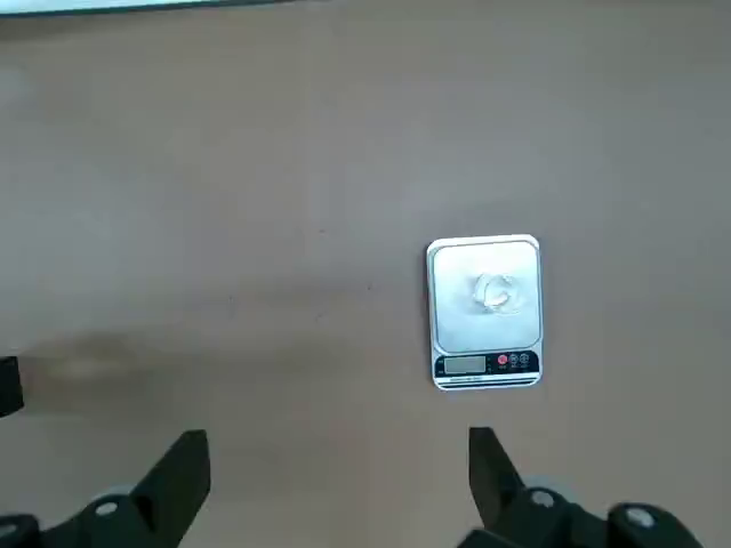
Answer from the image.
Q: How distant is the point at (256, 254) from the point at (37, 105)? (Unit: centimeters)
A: Best guess: 35.5 cm.
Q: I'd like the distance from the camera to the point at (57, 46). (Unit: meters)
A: 0.585 m.
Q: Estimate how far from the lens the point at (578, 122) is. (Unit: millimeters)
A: Roughly 581 mm.
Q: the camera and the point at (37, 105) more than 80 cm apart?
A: No
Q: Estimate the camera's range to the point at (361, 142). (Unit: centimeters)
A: The depth is 58.7 cm.
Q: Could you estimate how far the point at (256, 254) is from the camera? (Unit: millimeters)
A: 601 mm or so.
